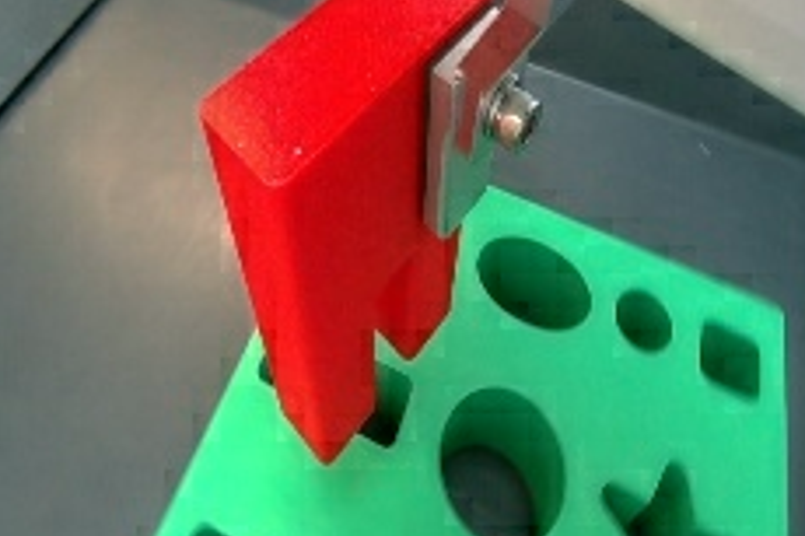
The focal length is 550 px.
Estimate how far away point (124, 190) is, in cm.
35.5
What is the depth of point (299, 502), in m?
0.221
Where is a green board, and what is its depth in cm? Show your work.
Location: (635, 401)
Edge pixels: (197, 457), (785, 457)
Apparent span = 785 - 197 = 588 px
Physical span ~ 25.0 cm
Depth = focal length * physical span / apparent span = 550 * 25.0 / 588 = 23.4 cm
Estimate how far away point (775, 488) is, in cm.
22.5
